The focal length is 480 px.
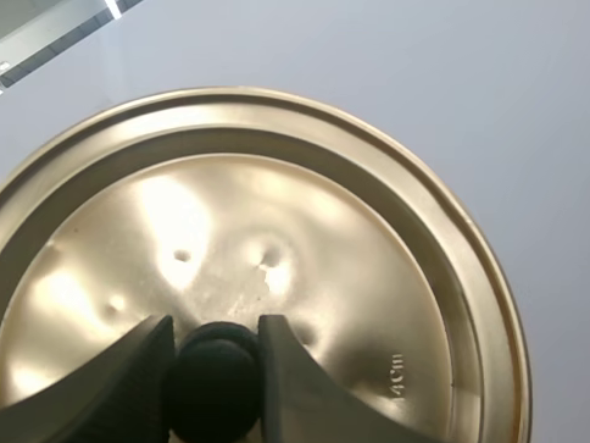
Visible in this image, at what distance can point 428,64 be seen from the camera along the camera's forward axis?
0.307 metres

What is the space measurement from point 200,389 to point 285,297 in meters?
0.042

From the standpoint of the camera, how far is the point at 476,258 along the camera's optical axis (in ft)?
0.463

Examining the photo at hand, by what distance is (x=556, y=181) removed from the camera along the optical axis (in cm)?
28.7

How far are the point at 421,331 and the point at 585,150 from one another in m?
0.214

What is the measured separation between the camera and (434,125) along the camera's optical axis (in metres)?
0.295

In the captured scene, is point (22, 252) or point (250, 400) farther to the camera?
point (22, 252)

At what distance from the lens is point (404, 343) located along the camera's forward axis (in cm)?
14.4

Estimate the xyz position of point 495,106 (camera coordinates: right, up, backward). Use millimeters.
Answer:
(124, 71, -299)

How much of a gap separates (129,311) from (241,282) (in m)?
0.035

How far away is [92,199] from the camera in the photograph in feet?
0.479

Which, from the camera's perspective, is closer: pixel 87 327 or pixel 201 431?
pixel 201 431

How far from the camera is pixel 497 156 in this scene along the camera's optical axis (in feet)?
0.954

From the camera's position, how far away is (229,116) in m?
0.144

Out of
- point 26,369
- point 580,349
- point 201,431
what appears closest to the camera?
point 201,431

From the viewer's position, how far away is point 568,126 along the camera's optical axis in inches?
11.66

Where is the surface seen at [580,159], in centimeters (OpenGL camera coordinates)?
(17.0, 3.7, -29.1)

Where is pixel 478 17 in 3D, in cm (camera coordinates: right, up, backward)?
(12.0, 13.4, -31.7)

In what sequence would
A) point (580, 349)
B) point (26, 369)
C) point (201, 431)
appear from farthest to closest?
point (580, 349) > point (26, 369) > point (201, 431)

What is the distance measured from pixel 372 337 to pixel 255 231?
48 mm

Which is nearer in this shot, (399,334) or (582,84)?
(399,334)

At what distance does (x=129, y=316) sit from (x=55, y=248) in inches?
1.28

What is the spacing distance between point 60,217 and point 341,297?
9.1cm
